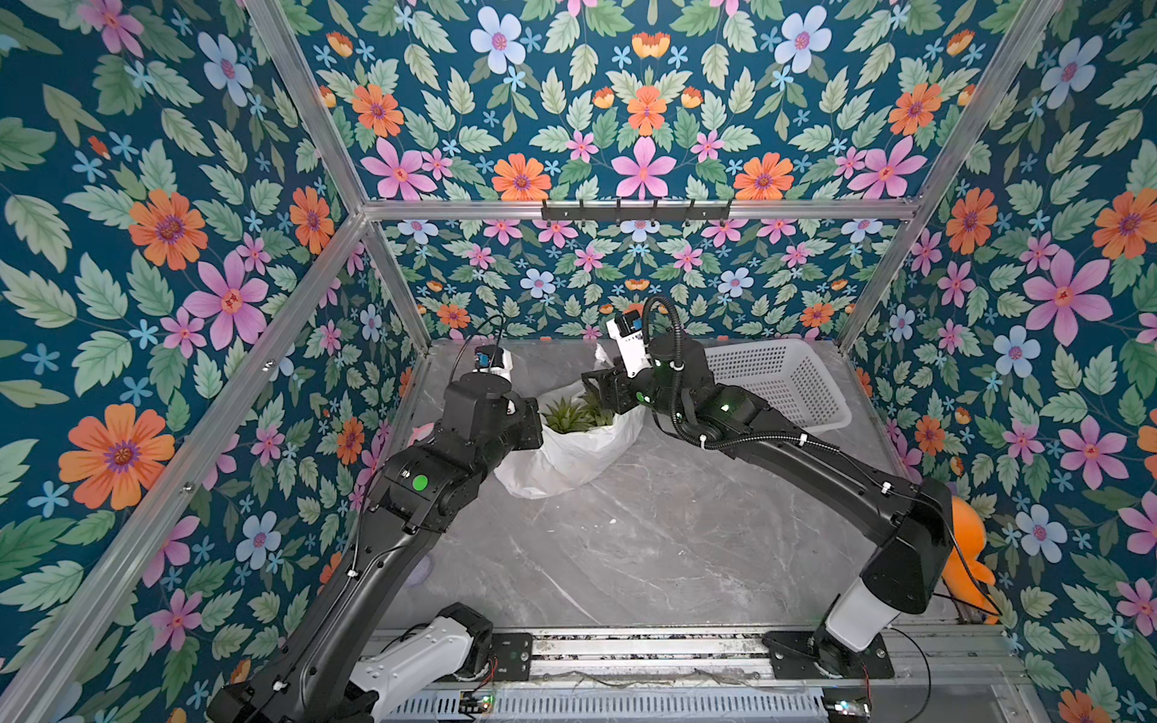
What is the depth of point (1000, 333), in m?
0.782
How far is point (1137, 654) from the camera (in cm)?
58.2
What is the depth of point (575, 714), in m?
0.704
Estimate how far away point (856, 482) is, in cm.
46.7
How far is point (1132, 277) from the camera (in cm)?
58.1
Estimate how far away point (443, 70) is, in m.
0.762
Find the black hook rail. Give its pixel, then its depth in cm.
(581, 211), 93.9 cm
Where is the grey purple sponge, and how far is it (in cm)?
(422, 571), 82.2 cm
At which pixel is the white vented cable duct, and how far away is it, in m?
(752, 704), 0.712 m
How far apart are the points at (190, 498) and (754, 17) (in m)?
1.054
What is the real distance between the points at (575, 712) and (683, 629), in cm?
22.2
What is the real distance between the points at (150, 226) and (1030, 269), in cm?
126.3
